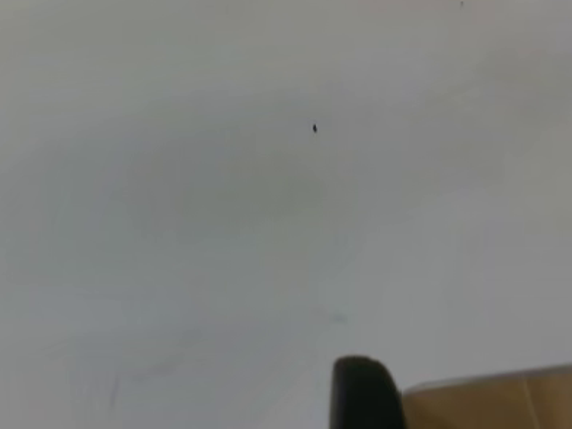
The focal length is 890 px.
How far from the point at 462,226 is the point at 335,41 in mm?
118

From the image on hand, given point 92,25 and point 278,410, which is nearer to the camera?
point 278,410

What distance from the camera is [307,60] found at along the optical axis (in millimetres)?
468

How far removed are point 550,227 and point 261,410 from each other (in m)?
0.17

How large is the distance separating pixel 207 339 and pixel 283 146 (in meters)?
0.11

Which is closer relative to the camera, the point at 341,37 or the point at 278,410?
the point at 278,410

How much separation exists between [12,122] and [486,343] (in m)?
0.26

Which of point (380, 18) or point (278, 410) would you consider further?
point (380, 18)

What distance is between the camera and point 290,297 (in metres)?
0.43

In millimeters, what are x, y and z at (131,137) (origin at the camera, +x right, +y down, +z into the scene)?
(-79, -39, 450)

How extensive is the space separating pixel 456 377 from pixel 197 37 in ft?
0.71

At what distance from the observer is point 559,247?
441 mm

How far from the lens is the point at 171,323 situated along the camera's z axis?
0.42 meters

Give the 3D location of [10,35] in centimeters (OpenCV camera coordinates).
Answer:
(-14.5, -9.5, 46.6)

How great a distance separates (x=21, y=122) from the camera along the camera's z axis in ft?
1.48

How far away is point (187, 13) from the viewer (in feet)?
1.56

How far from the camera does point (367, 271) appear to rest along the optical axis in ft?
1.42

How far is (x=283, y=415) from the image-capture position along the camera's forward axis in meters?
0.41

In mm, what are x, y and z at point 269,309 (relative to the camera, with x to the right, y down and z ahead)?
(-8, 45, 425)

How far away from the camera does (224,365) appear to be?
0.41 m

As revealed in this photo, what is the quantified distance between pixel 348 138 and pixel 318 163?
0.02 metres
